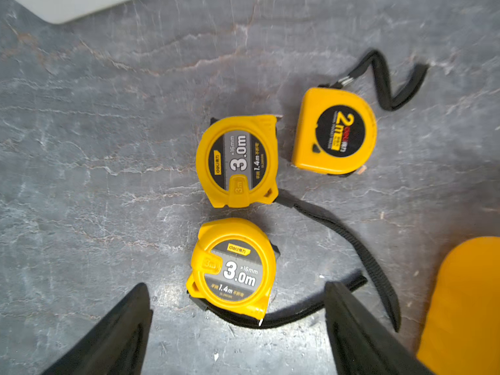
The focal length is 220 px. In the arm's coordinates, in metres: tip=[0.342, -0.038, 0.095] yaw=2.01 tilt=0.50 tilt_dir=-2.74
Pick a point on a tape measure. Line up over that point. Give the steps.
Tape measure: at (232, 277)
Where the gripper would land: (232, 254)
Error right in the picture ~ -0.001 m
Error up in the picture ~ -0.015 m
Picture right, in the arm's axes = (cos(yaw), sin(yaw)) = (cos(2.01), sin(2.01)) = (-0.425, 0.905)
Picture up, in the arm's axes = (-sin(yaw), cos(yaw)) = (-0.905, -0.425)
Move = error right * picture right + error up * picture up = -0.001 * (-0.425, 0.905) + (-0.015) * (-0.905, -0.425) = (0.014, 0.005) m
Target = tip + move = (0.342, -0.038) + (0.014, 0.005) = (0.356, -0.033) m
Distance to move = sqrt(0.014**2 + 0.005**2) = 0.015 m
Lined up already (within 0.02 m)? 0.015 < 0.02, so yes
